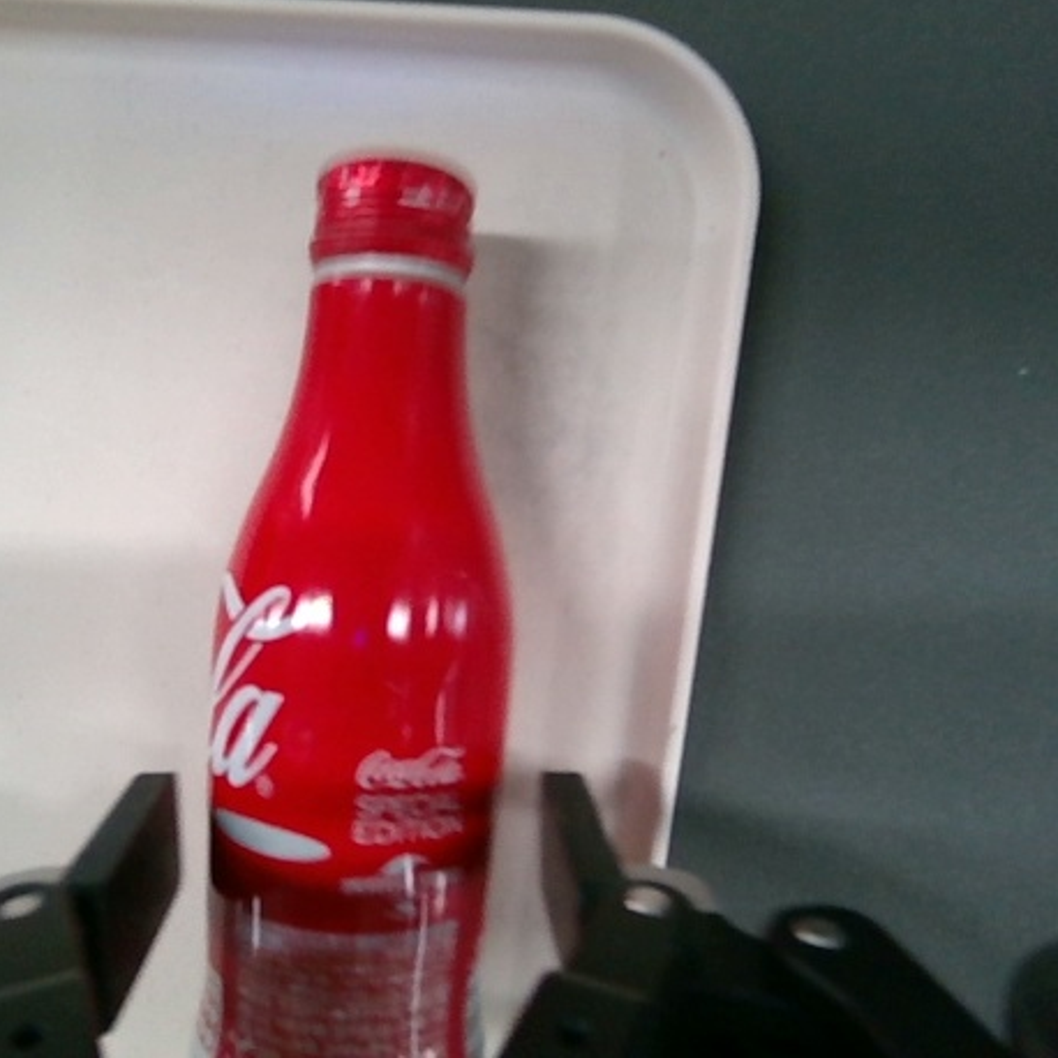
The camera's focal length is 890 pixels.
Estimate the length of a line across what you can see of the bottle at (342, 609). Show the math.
True size ≈ 5.1 cm
Endpoints: (223, 604), (509, 617)
Size in the image = √((509 − 223)² + (617 − 604)²) = 286 px
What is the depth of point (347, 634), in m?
0.143
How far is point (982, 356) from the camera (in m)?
0.180
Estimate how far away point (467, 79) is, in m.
0.191
